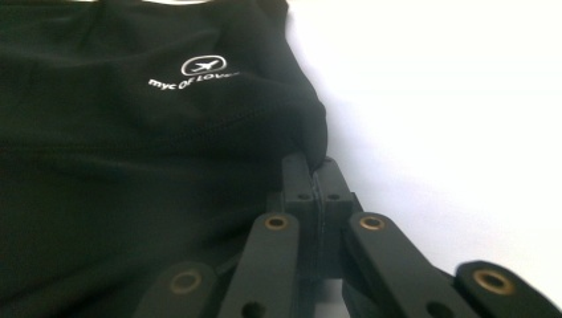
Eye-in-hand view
<question>Let me know the depth of point (x=427, y=170). A rough figure will do. Spell it out.</question>
<answer>fifteen centimetres</answer>
<question>please estimate depth for point (x=208, y=241)
A rough figure will do. Spell it out.</question>
<answer>twelve centimetres</answer>
<question>Give the depth of point (x=269, y=130) relative to the camera. A rough figure will do. Spell it out.</question>
<answer>thirteen centimetres</answer>
<question>Looking at this photo, what's the depth of point (x=383, y=92)? A rough figure will do. Spell it out.</question>
<answer>eighteen centimetres</answer>
